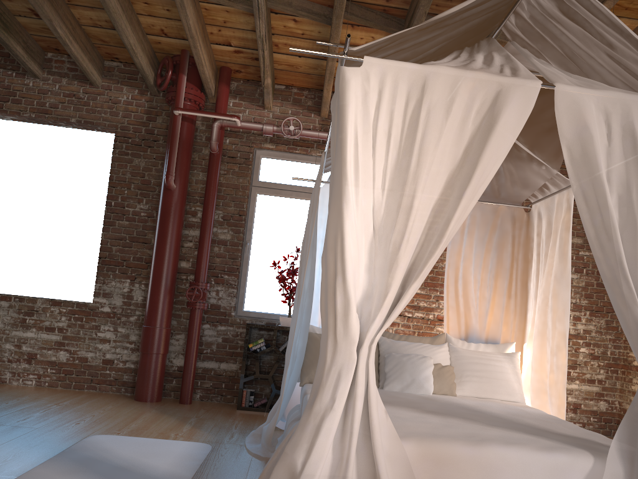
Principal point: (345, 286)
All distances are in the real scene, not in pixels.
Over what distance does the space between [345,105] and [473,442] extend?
1.58 m

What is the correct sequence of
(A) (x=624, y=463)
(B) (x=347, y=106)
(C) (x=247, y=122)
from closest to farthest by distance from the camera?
(B) (x=347, y=106), (A) (x=624, y=463), (C) (x=247, y=122)

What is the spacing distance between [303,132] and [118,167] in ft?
6.40

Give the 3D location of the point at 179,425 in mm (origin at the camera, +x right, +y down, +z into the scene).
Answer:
(-1341, 1113, 4440)

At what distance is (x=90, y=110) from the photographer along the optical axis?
5630 mm

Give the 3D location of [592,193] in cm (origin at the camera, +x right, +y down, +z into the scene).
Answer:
(107, -41, 239)

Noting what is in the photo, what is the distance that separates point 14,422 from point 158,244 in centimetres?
203

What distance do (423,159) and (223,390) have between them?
4015 mm

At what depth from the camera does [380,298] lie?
2.27 m

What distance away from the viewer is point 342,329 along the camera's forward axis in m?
2.25

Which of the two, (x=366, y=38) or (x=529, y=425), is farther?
(x=366, y=38)

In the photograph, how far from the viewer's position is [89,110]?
222 inches

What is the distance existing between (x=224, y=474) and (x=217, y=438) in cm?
91

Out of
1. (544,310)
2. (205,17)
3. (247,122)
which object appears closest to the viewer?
(544,310)

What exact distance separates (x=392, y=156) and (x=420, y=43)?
69 cm

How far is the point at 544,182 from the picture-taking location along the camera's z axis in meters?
4.15

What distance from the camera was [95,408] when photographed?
15.6ft

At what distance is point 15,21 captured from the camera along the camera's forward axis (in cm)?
502

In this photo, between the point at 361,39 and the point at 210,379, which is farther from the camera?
the point at 210,379

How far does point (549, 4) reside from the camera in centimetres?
264

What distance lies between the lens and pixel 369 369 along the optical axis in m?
2.26

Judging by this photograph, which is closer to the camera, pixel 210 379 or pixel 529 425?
pixel 529 425

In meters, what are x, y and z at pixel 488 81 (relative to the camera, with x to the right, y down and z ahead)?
(0.60, -0.88, 2.35)
